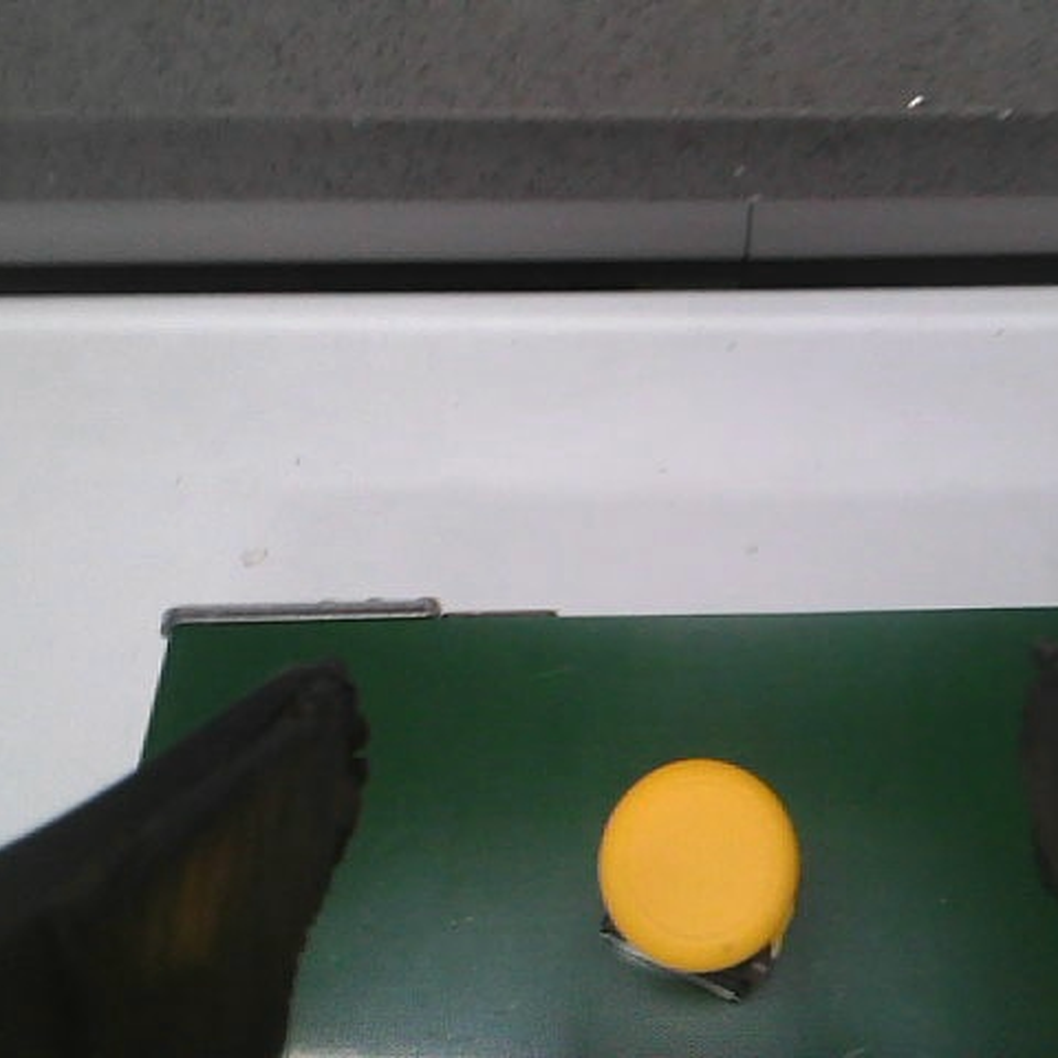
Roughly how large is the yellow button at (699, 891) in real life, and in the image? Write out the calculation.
True size ≈ 4.0 cm
Edge pixels: (699, 759), (699, 970)
Apparent size = 970 - 759 = 211 px
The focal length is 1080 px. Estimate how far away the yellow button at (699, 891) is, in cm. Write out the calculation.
Distance = focal length × true size / apparent size = 1080 × 4.0 / 211 = 20.5 cm
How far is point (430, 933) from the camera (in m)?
0.266
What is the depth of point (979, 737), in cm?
28.8
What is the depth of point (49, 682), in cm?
36.6
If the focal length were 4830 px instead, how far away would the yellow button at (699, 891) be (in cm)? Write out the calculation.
Distance = focal length × true size / apparent size = 4830 × 4.0 / 211 = 91.6 cm
